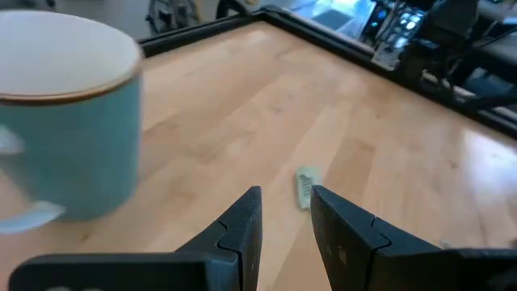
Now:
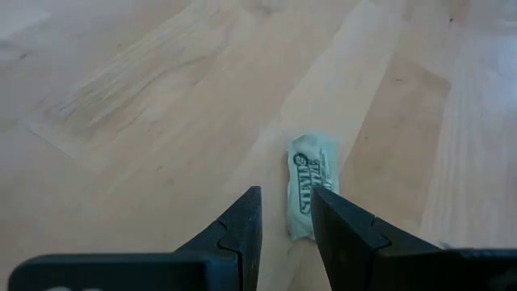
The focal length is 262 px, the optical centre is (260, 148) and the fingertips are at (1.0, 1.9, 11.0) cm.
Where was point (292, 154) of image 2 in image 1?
[299, 175]
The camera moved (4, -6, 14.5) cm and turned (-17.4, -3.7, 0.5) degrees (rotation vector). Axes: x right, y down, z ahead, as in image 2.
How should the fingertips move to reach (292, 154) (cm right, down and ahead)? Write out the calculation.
Match in image 1: (299, 175)
Lens distortion: small
Corrected for the turn = (299, 175) rotated by (17.4, 3.7, -0.5) degrees = (317, 94)
Parallax in y = 94 - 154 = -60 px
Pixels from centre = 94 - 148 = -54 px
Depth = (focal length * move down - pixels from centre * move ahead) / parallax = (262 * (-6) - (-54) * 14.5) / (-60) = (-1572 - (-783)) / (-60) = -789 / (-60) = 13.2 cm
Right of the camera = (x - centre x) * depth / focal length = (292 - 260) * 13.2 / 262 = 1.6 cm
Down from the camera = (y - centre y) * depth / focal length = (154 - 148) * 13.2 / 262 = 0.3 cm
Offset = (right, down, depth) - fingertips = (1.6, 0.3, 13.2) - (1.0, 1.9, 11.0) = (0.6, -1.6, 2.2) cm
Would closing now pinch that exact spot? no
